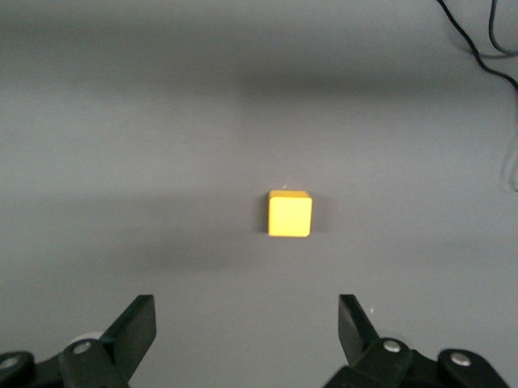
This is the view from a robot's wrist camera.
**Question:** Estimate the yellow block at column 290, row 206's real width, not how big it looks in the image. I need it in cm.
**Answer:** I'd say 5.2 centimetres.

